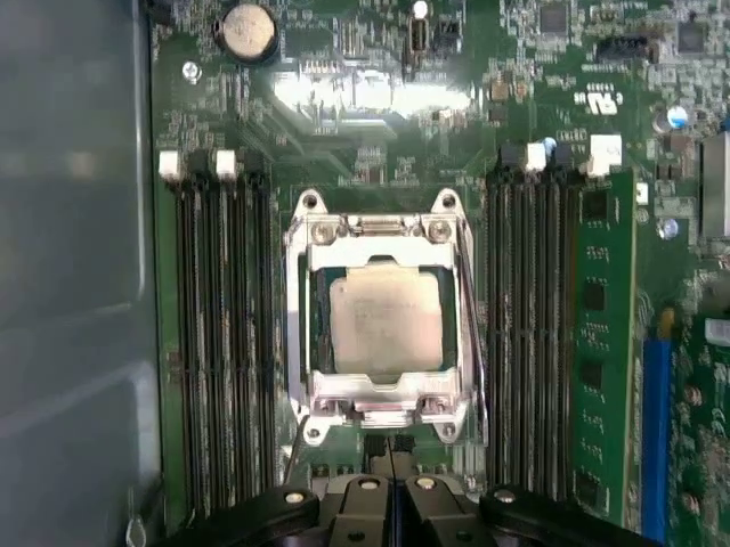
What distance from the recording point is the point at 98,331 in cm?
14.4

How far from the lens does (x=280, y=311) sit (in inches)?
7.16

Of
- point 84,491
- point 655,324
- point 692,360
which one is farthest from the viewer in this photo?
point 655,324

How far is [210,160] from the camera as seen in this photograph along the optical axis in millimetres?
179

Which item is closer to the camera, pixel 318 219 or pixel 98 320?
pixel 98 320

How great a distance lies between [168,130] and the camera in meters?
0.18

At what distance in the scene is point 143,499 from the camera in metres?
0.18

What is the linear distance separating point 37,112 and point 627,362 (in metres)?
0.20

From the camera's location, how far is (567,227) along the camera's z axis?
181 millimetres

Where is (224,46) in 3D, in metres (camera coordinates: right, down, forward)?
(-0.054, -0.091, 0.175)

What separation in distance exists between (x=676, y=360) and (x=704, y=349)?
1.5 centimetres

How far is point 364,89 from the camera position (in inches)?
7.14

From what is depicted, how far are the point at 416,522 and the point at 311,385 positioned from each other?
8.7 centimetres

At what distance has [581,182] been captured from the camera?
17.5 cm

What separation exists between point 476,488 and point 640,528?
7.4 cm

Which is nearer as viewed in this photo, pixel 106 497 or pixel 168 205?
pixel 106 497

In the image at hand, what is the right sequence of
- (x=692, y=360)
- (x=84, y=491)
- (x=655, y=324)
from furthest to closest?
(x=655, y=324) > (x=692, y=360) > (x=84, y=491)

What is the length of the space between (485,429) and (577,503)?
0.150 feet

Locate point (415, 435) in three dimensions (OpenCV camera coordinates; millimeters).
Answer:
(22, 66, 188)

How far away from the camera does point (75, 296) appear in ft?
0.44

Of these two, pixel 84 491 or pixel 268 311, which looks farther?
pixel 268 311

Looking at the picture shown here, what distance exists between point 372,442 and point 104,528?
0.10 meters

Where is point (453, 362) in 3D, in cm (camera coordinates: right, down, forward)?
(3.7, 3.4, 18.4)
